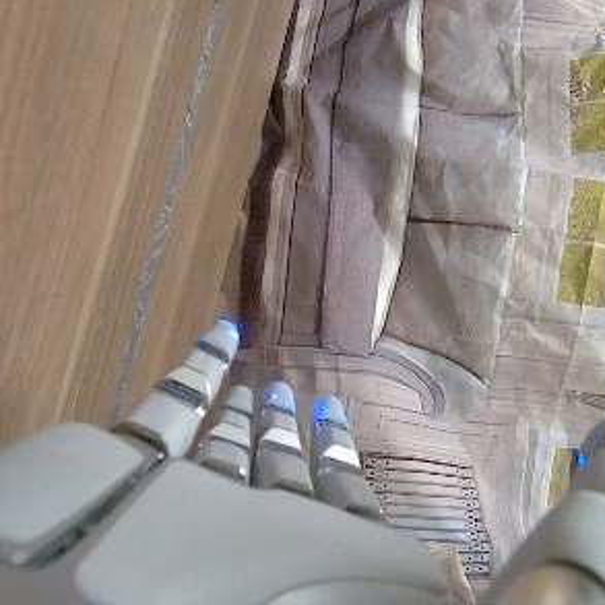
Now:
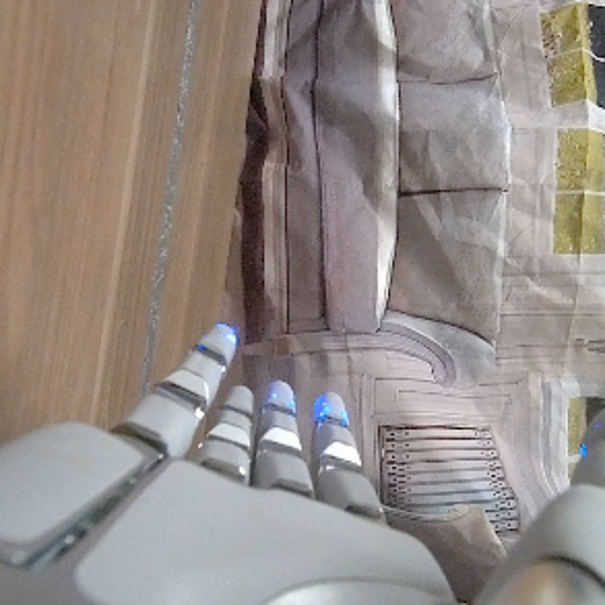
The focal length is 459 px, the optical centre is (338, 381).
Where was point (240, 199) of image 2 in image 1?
[247, 201]
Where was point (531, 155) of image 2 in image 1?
[545, 200]
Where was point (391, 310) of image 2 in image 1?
[387, 335]
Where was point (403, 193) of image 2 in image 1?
[413, 219]
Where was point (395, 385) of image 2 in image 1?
[381, 411]
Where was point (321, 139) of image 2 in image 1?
[336, 153]
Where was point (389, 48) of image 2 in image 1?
[415, 72]
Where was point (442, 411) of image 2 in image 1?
[426, 445]
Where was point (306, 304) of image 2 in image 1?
[301, 318]
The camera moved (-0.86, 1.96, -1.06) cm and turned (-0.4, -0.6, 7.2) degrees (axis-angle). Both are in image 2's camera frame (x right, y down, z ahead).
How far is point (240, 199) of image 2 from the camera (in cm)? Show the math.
Match in image 1: (247, 201)
Lens distortion: small, but non-square pixels can throw off triangulation
Estimated depth ≈ 64.5 cm
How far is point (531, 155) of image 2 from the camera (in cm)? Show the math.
Match in image 1: (545, 200)
Lens distortion: small, but non-square pixels can throw off triangulation
Estimated depth ≈ 61.2 cm
